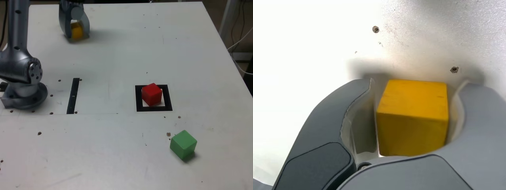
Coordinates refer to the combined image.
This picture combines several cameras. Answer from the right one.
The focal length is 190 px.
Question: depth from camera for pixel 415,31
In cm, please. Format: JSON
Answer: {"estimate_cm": 12.1}

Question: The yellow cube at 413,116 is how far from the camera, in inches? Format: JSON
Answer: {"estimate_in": 4.2}

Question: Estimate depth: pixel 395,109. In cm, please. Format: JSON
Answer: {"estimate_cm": 11.1}

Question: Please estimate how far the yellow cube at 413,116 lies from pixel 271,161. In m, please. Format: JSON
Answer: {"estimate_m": 0.248}

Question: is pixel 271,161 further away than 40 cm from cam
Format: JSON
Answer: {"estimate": false}

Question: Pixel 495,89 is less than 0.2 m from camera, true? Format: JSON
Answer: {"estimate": true}

